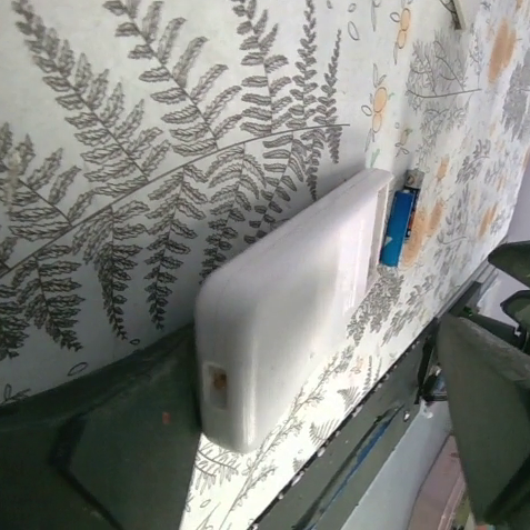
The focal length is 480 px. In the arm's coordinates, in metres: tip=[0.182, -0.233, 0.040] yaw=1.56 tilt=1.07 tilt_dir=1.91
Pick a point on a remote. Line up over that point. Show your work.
Remote: pixel (293, 291)
Going straight down, the gripper lands at: (309, 322)
Error right in the image ~ -0.011 m
Error up in the image ~ 0.020 m
Image right, in the arm's axes = (cos(yaw), sin(yaw)) = (cos(1.56), sin(1.56)) = (0.011, 1.000)
Image up, in the arm's axes = (-sin(yaw), cos(yaw)) = (-1.000, 0.011)
Move = error right * image right + error up * image up = -0.011 * (0.011, 1.000) + 0.020 * (-1.000, 0.011) = (-0.020, -0.011) m
New position = tip + move = (0.182, -0.233) + (-0.020, -0.011) = (0.162, -0.244) m
Distance to move = sqrt((-0.020)**2 + (-0.011)**2) = 0.023 m
Lined up before the move (within 0.02 m)? 0.023 >= 0.02, so no
